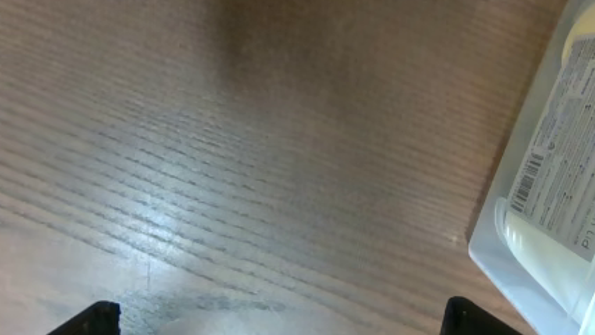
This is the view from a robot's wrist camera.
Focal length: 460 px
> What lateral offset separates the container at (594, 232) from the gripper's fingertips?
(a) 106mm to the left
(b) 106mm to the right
b
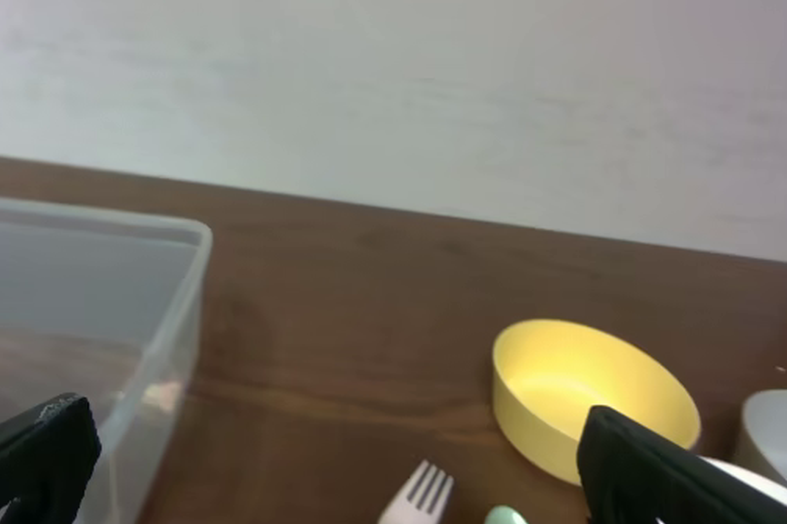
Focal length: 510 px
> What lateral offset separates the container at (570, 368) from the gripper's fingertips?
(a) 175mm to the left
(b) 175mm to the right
b
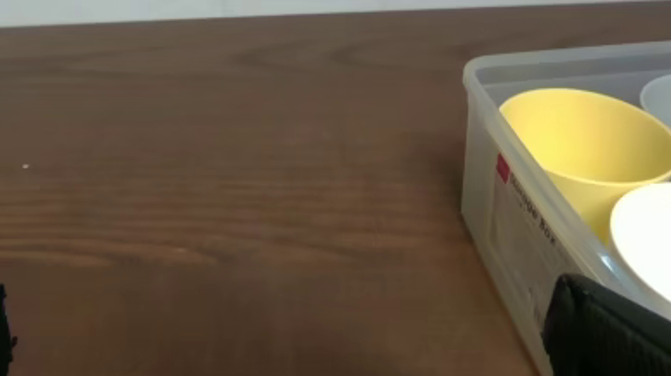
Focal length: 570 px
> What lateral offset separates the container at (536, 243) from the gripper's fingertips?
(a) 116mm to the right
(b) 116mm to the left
a
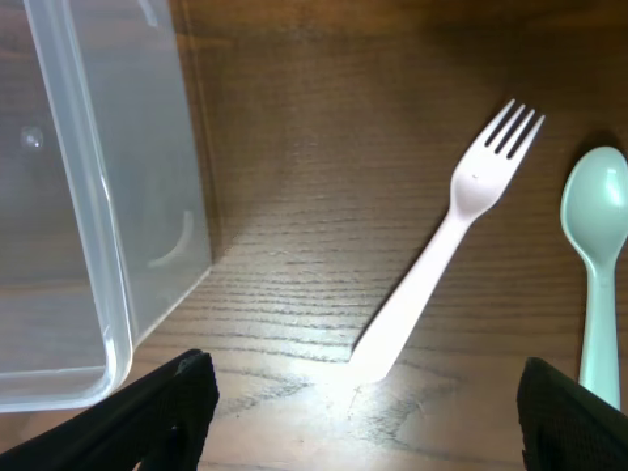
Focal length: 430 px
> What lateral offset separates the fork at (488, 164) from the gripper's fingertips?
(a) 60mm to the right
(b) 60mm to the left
a
